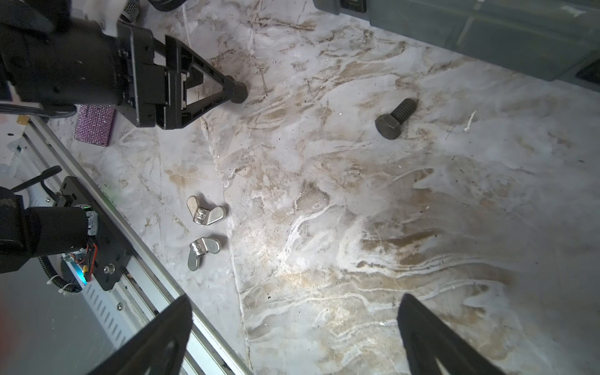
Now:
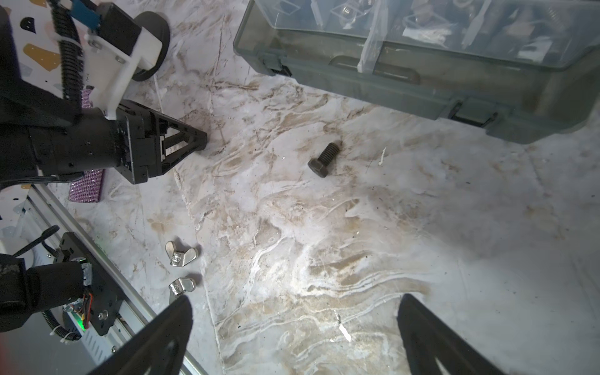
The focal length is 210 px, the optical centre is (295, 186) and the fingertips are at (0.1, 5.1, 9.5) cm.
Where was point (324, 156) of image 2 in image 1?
[399, 112]
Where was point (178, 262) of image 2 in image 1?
[202, 219]
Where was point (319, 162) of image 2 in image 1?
[393, 118]
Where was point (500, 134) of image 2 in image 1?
out of view
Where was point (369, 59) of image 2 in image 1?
out of view
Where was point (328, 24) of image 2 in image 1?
out of view
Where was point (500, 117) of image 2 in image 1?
out of view
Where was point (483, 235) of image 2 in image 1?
[593, 224]
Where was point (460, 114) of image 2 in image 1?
out of view
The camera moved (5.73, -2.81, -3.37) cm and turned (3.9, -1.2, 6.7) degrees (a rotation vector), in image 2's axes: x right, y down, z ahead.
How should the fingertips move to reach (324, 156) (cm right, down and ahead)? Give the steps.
Match in image 1: (399, 112)
Lens distortion: small
Corrected for the turn = (399, 112) rotated by (-3.9, 1.2, -6.7) degrees = (394, 115)
Disparity in x = 394 - 324 = 70 px
Pixels from centre = 394 - 295 = 99 px
Depth = (focal length * move right - pixels from centre * move ahead) / disparity = (210 * 5.73 - 99 * (-3.37)) / 70 = (1203.3 - (-333.63)) / 70 = 1536.93 / 70 = 22.0 cm
Right of the camera ~ 3.1 cm
Down from the camera ~ -2.9 cm
Offset = (right, down, depth) - fingertips = (3.1, -2.9, 22.0) - (0.1, 5.1, 9.5) = (3.0, -8.0, 12.5) cm
Between the fingers? no
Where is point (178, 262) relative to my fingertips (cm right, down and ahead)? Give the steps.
Match in image 1: (202, 219)
Lens distortion: small
Corrected for the turn = (202, 219) rotated by (-3.9, 1.2, -6.7) degrees = (211, 244)
Disparity in x = 211 - 178 = 33 px
Pixels from centre = 211 - 295 = -84 px
Depth = (focal length * move right - pixels from centre * move ahead) / disparity = (210 * 5.73 - (-84) * (-3.37)) / 33 = (1203.3 - 283.08) / 33 = 920.22 / 33 = 27.9 cm
Right of the camera ~ -15.6 cm
Down from the camera ~ 9.4 cm
Offset = (right, down, depth) - fingertips = (-15.6, 9.4, 27.9) - (0.1, 5.1, 9.5) = (-15.7, 4.3, 18.4) cm
Between the fingers? no
